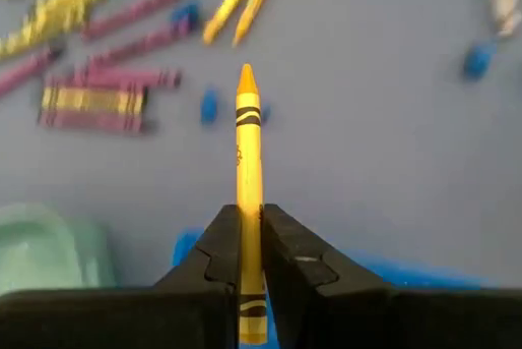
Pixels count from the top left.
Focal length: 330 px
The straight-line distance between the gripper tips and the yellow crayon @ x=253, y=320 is 29 mm.
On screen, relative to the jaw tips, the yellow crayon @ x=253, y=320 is lower.
